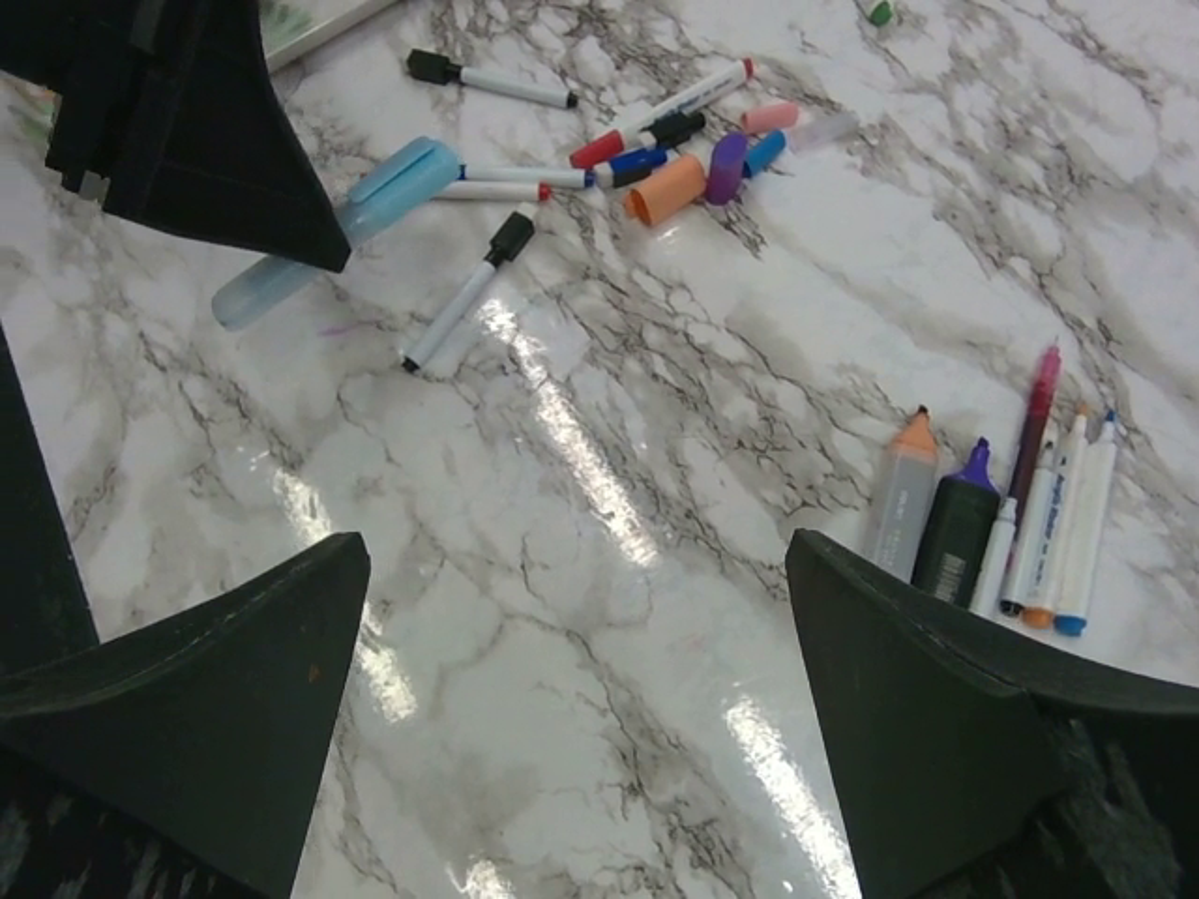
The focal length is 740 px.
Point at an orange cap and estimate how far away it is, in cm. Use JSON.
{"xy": [680, 182], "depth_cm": 39.0}
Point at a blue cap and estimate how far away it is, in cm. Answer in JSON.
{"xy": [772, 145], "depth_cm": 40.5}
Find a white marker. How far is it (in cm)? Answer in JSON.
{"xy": [1100, 457], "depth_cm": 34.0}
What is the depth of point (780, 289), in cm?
38.6
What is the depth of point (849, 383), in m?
0.368
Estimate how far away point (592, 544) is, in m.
0.347
